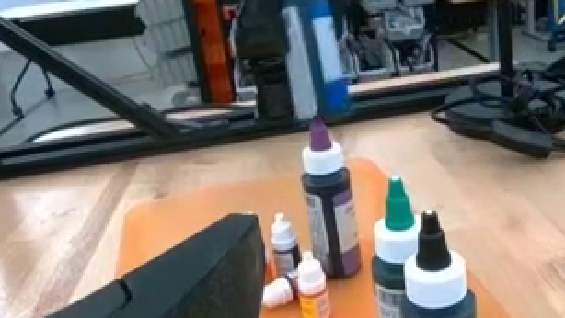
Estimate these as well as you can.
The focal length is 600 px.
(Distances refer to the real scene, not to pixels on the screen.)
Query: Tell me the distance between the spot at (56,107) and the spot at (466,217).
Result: 3.6 m.
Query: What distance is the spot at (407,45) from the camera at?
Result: 2.3 m.
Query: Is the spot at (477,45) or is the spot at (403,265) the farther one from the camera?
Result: The spot at (477,45).
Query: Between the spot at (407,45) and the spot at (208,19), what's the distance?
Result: 0.9 m.
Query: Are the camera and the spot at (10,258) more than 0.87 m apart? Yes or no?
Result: No.
